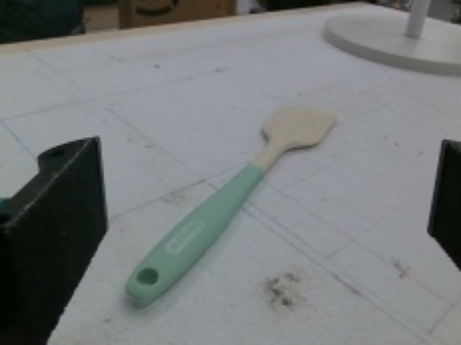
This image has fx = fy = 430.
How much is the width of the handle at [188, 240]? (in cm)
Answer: 1.6 cm
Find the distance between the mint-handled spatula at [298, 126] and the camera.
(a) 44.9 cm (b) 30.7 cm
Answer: (b)
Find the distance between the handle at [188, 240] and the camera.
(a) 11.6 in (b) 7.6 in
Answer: (b)
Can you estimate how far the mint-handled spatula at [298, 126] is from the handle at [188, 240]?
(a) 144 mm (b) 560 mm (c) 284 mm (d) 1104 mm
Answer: (a)
